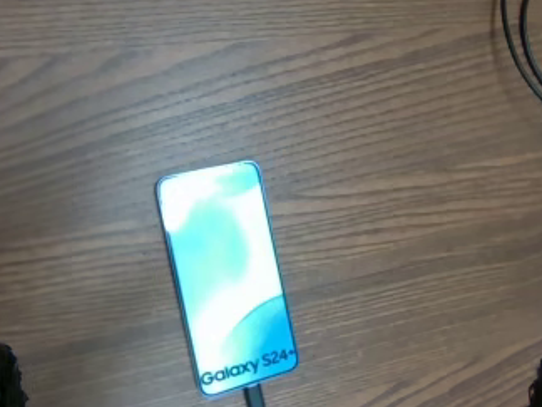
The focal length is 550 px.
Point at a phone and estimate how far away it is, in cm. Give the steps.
Position in the image: (213, 200)
Endpoints: (205, 169), (249, 384)
Span in the image = √((249 − 205)² + (384 − 169)²) = 219 px
True span ≈ 15.7 cm
Depth = focal length × true span / span in the image = 550 × 15.7 / 219 = 39.4 cm
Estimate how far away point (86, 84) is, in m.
0.374
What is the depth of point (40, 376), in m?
0.355
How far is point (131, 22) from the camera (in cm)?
38.6
